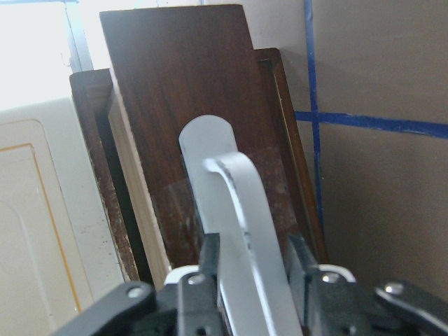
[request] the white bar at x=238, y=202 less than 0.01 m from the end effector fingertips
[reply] no
